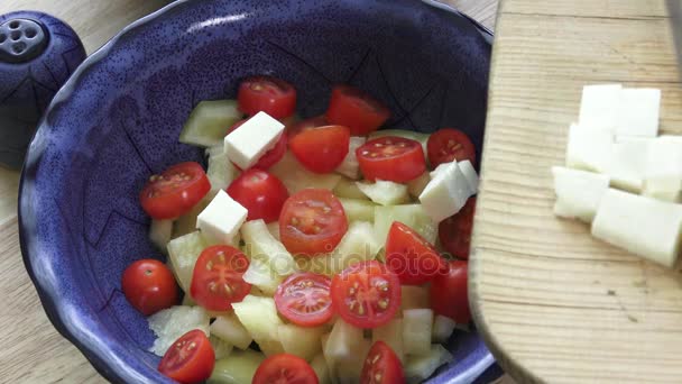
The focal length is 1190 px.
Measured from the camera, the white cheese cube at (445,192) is 41 cm away.
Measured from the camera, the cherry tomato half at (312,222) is 41 cm away.
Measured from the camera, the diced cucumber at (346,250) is 42 cm away.
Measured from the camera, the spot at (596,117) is 37 cm away.
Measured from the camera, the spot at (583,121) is 37 cm away.
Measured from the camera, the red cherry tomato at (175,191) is 43 cm away.
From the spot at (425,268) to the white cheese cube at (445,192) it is 3 cm.
